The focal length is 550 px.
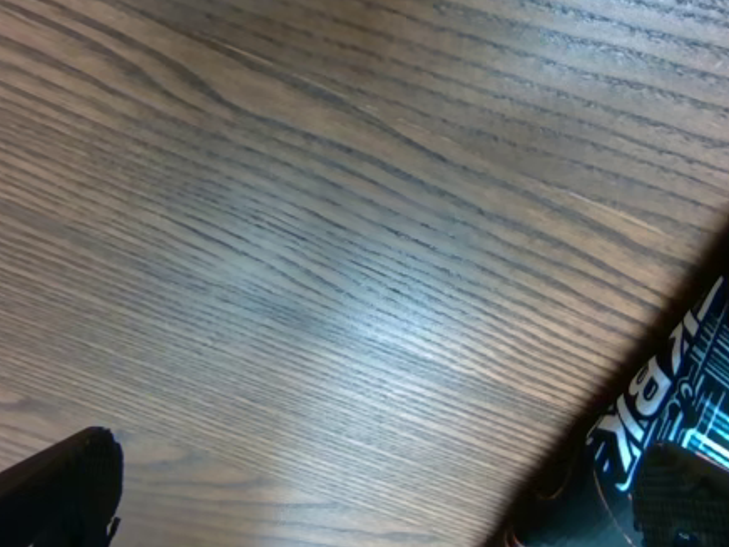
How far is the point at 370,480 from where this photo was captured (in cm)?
22.6

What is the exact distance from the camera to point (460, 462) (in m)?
0.214

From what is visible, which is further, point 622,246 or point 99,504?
point 622,246

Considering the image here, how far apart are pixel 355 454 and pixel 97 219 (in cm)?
12.9

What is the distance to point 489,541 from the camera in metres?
0.238

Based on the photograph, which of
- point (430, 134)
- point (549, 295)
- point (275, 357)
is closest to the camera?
point (430, 134)

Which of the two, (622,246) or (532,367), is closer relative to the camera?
(622,246)

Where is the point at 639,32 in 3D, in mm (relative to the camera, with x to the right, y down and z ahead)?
(67, -58, 128)

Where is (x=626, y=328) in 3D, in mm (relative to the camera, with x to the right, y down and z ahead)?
(84, 18, 172)

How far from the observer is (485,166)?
15.0cm

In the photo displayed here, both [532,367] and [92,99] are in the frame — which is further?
[532,367]

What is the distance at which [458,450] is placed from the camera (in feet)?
0.690

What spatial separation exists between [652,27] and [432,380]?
126 mm

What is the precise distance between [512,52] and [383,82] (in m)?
0.033

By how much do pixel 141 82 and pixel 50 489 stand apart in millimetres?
112

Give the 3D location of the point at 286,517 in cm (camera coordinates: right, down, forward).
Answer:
(-3.5, 11.0, 24.7)

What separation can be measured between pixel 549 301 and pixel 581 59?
7.3cm

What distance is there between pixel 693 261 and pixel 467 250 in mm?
67

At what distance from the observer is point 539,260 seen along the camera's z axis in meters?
0.163

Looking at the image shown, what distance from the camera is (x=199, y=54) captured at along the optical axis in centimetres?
14.5

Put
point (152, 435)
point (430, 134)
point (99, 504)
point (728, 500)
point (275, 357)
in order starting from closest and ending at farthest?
point (728, 500) < point (99, 504) < point (430, 134) < point (275, 357) < point (152, 435)

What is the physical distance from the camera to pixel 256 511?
24.7 centimetres

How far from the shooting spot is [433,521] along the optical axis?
0.772ft
